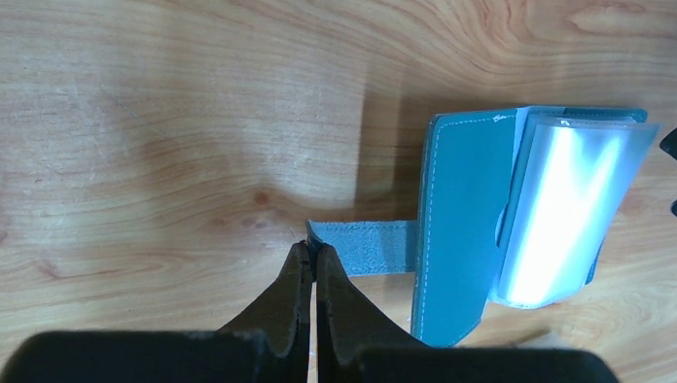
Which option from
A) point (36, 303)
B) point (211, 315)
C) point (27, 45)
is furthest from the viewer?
point (211, 315)

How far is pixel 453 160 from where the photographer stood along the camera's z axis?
159 mm

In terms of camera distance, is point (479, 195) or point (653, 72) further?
point (653, 72)

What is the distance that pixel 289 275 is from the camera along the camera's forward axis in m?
0.109

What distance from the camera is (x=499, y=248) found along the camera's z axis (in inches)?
7.92

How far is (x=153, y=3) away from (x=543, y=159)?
0.165 m

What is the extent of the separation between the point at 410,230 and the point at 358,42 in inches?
2.90

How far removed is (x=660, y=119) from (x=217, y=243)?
0.812 feet

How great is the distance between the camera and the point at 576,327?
279 millimetres

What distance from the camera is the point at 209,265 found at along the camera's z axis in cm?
16.3

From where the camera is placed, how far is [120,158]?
0.453 ft

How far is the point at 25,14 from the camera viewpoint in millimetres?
116

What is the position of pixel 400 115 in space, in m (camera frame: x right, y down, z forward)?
(0.025, -0.031, 0.175)

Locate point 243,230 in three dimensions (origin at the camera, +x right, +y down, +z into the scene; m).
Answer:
(-0.038, 0.016, 0.164)

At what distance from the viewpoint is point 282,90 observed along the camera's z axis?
0.500 ft

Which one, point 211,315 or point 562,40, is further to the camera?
point 562,40

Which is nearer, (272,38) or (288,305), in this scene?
(288,305)

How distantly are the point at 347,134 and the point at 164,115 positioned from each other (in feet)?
0.225

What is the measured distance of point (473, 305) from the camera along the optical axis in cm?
19.3

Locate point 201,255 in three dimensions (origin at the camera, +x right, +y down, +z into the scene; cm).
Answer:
(-5.3, 2.5, 16.0)

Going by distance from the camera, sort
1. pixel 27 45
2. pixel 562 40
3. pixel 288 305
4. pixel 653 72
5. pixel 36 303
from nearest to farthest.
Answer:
pixel 288 305
pixel 27 45
pixel 36 303
pixel 562 40
pixel 653 72

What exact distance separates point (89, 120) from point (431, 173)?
0.382ft
